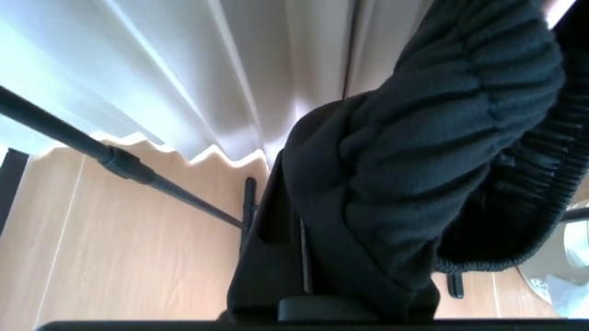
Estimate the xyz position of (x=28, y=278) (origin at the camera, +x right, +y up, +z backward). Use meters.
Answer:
(-1.046, -0.443, -1.183)

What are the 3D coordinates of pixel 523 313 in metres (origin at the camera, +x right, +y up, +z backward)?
(0.765, -0.485, -0.983)

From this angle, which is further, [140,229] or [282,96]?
[140,229]

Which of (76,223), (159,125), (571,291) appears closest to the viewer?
(571,291)

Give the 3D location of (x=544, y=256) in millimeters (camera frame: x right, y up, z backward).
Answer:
(730, -259, -859)

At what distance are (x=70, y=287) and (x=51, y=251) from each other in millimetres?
178

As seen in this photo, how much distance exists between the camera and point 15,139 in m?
1.183

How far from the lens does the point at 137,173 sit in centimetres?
41.5

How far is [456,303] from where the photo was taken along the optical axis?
1009 mm

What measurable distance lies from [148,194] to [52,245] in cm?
43.5

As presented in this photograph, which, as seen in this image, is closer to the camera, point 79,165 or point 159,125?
point 159,125

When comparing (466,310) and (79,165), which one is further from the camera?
(79,165)

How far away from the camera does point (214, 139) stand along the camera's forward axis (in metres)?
1.060

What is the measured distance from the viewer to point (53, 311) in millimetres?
1135

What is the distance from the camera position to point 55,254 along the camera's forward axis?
120.1cm

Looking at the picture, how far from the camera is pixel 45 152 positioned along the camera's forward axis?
1342 mm

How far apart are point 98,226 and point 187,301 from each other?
0.488 meters

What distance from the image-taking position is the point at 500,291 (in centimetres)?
100.8

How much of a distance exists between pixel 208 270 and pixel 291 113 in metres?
0.682

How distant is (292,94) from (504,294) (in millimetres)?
980

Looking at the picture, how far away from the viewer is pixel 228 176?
121.1 centimetres

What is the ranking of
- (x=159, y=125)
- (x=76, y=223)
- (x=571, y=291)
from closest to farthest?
(x=571, y=291) → (x=159, y=125) → (x=76, y=223)

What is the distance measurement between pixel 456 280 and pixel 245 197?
803 millimetres
